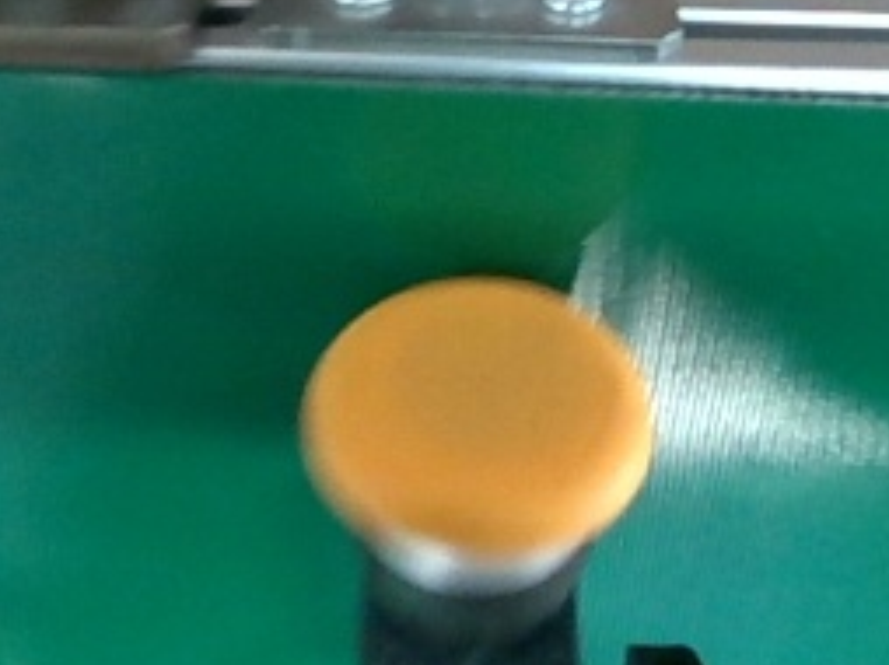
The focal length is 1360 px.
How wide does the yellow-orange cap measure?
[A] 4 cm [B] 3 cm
[A] 4 cm
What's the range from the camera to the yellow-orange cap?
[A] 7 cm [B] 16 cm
[B] 16 cm
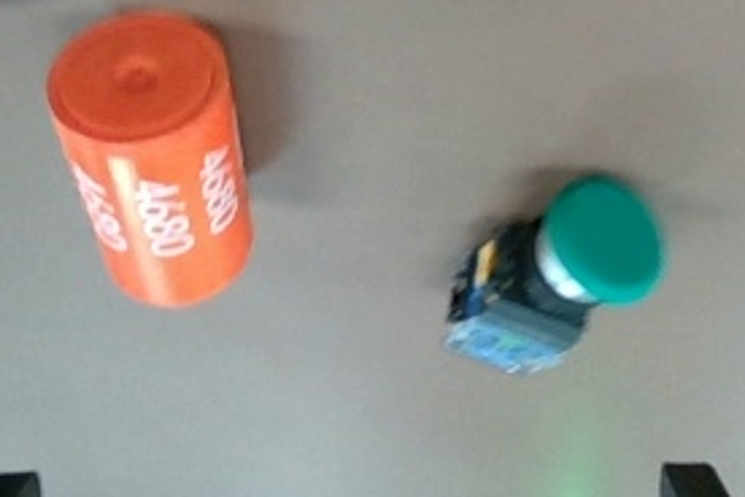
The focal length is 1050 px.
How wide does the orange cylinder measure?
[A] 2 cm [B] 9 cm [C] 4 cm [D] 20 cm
[C] 4 cm
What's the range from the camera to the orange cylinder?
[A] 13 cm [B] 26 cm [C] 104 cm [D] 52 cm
[B] 26 cm
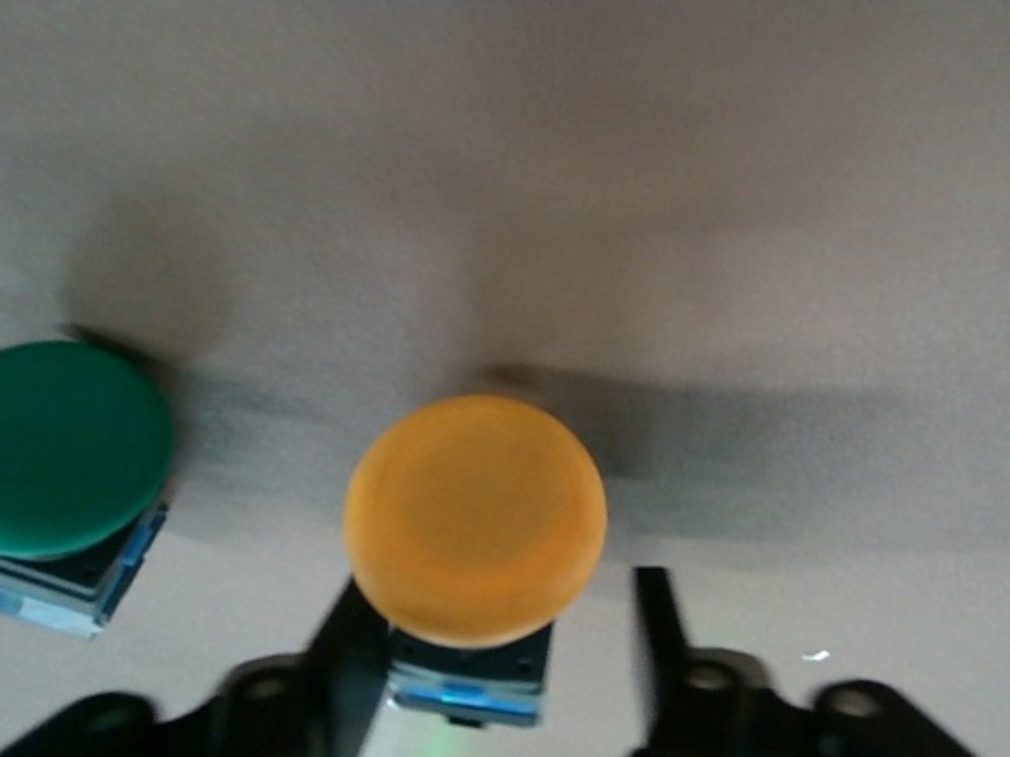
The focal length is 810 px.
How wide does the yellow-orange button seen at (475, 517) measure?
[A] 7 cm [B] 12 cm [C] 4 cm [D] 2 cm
[C] 4 cm
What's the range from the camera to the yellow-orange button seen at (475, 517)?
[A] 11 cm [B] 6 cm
[A] 11 cm
